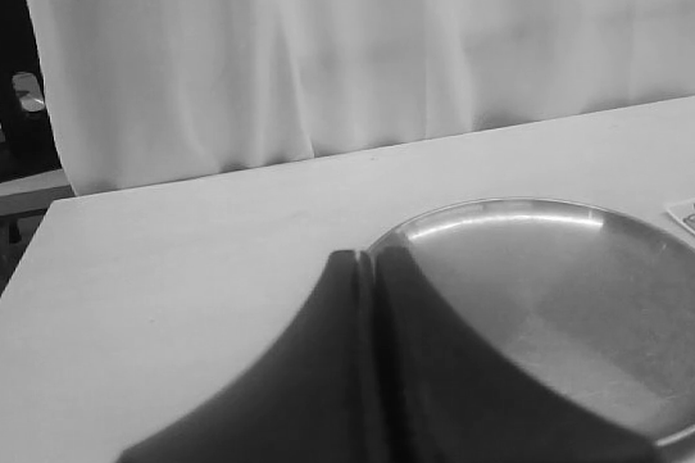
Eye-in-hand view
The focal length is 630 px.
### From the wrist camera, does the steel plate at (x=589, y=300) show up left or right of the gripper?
That's right.

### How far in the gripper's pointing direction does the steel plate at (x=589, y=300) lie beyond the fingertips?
26.5 cm or so.

